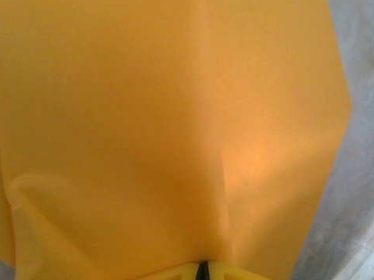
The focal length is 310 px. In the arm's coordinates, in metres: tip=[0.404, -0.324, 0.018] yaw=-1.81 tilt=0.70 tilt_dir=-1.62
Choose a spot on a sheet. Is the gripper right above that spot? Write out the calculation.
Sheet: at (149, 113)
Going straight down, the gripper lands at: (197, 272)
Gap right in the image ≈ -0.015 m
Gap up in the image ≈ 0.051 m
Image right, in the arm's axes = (cos(yaw), sin(yaw)) = (cos(-1.81), sin(-1.81)) = (-0.237, -0.972)
Image up, in the arm's axes = (-sin(yaw), cos(yaw)) = (0.972, -0.237)
Move = gap right × image right + gap up × image up = -0.015 × (-0.237, -0.972) + 0.051 × (0.972, -0.237) = (0.053, 0.002) m
Target = tip + move = (0.404, -0.324) + (0.053, 0.002) = (0.457, -0.322) m
Length of the move = √(0.053² + 0.002²) = 0.053 m
Lined up (within 0.02 m)? 0.053 ≥ 0.02, so no
